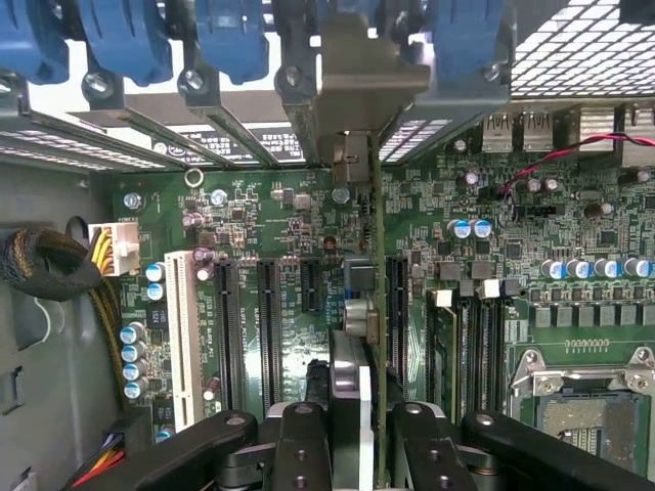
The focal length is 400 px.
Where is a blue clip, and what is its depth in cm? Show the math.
Location: (230, 35)
Opposite edges: (198, 43), (266, 40)
Size in the image = sqrt((266 - 198)**2 + (43 - 40)**2) = 68 px
Actual size ~ 1.2 cm
Depth = focal length * actual size / size in the image = 400 * 1.2 / 68 = 7.1 cm
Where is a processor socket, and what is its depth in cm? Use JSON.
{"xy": [583, 410], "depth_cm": 19.9}
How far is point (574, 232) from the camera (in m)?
0.193
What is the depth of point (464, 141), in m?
0.182
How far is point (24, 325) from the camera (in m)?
0.145
